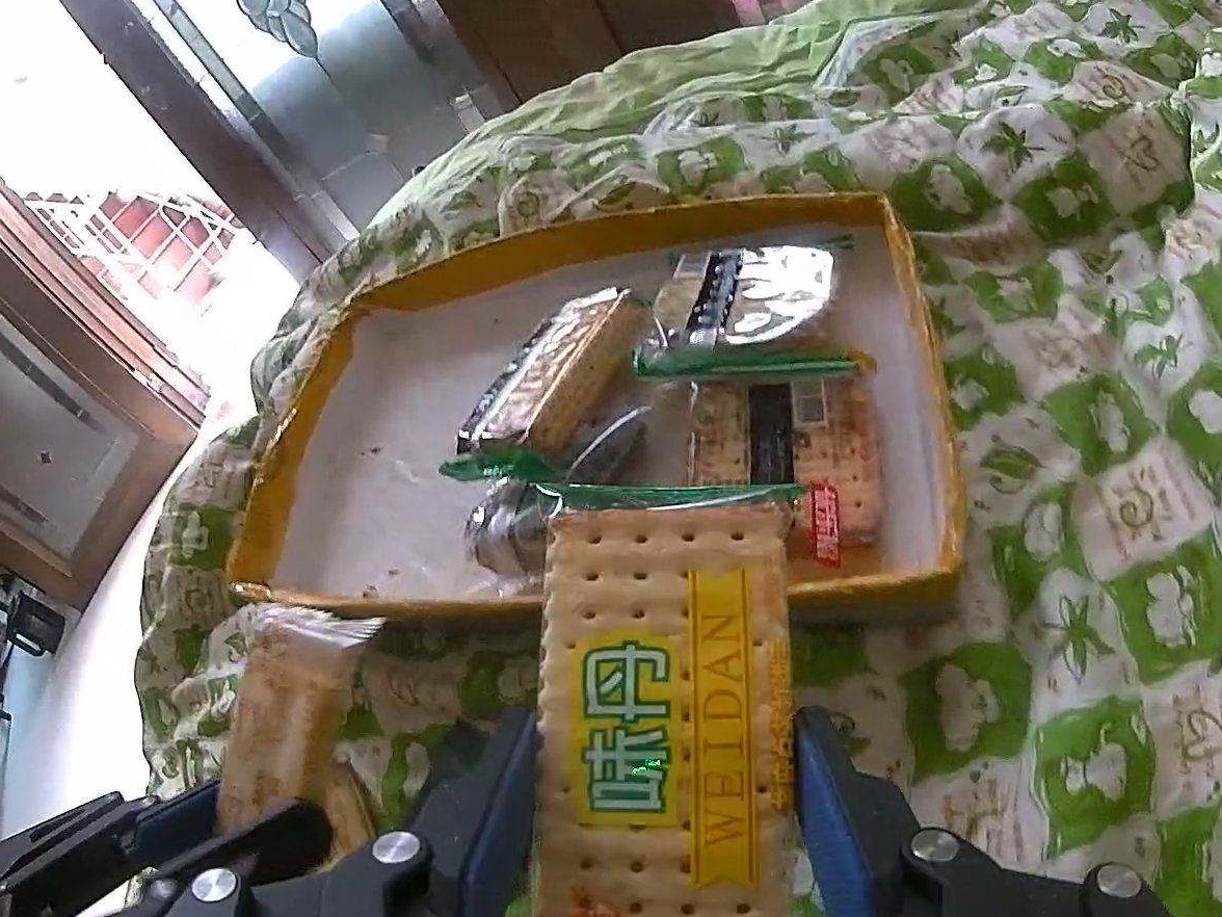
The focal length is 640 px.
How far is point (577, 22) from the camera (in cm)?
71.5
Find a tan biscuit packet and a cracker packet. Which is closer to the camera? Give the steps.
Tan biscuit packet: pixel (303, 656), depth ~ 14.2 cm
Cracker packet: pixel (661, 872), depth ~ 9.8 cm
Comparison: 9.8 < 14.2
Closer to the camera: cracker packet
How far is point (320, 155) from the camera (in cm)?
92.1
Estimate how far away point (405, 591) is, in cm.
25.7
